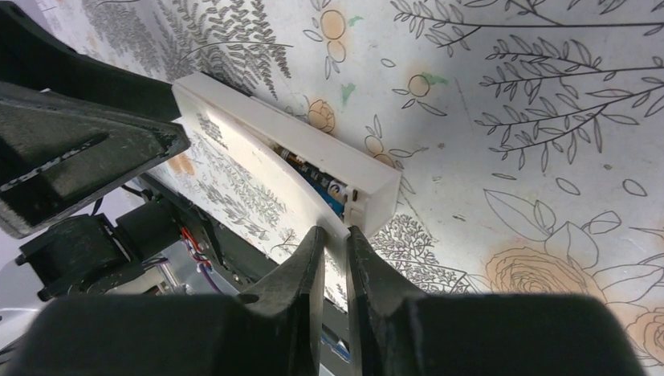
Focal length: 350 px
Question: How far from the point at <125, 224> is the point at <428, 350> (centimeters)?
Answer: 45.8 centimeters

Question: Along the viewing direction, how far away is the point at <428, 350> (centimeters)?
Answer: 3.1 centimeters

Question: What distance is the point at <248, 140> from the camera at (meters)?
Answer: 0.170 meters

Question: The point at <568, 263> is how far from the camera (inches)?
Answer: 4.5 inches

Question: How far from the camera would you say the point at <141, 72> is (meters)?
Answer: 0.307 meters

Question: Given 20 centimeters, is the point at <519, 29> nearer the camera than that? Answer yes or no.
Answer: yes

